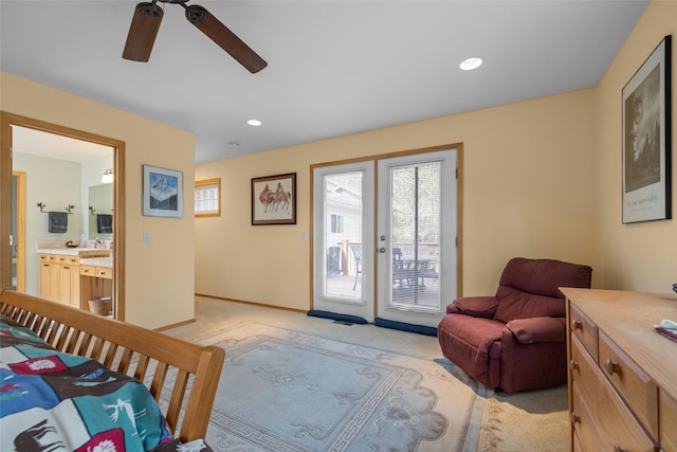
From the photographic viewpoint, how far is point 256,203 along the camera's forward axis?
474 centimetres

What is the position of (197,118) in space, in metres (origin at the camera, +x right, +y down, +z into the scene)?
(-1.55, -1.18, 3.35)

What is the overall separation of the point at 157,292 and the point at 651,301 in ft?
13.3

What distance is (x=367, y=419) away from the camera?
1837 millimetres

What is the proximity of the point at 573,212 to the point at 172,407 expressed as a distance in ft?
10.8

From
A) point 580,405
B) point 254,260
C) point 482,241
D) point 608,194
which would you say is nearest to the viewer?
point 580,405

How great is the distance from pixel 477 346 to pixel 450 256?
129 centimetres

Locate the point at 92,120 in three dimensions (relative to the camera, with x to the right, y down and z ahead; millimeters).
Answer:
(-2359, -1015, 2934)

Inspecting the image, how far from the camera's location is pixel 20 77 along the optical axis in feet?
8.09

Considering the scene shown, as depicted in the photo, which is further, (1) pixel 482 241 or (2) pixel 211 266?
(2) pixel 211 266

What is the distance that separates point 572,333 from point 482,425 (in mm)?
821

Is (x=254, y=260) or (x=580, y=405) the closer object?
(x=580, y=405)

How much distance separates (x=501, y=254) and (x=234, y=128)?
330 cm

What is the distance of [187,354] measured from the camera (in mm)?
777

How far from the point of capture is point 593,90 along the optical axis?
2682mm

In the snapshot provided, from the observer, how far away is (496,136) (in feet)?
10.2

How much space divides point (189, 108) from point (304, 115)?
1.15 metres

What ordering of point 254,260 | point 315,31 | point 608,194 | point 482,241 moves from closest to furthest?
point 315,31 → point 608,194 → point 482,241 → point 254,260

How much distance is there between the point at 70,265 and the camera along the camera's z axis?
13.8ft

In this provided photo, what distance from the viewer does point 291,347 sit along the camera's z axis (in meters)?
2.97

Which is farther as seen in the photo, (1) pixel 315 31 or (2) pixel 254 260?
(2) pixel 254 260

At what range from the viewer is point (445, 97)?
2.89 metres

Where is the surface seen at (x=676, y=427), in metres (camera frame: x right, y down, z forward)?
(0.65, 0.39, 0.59)
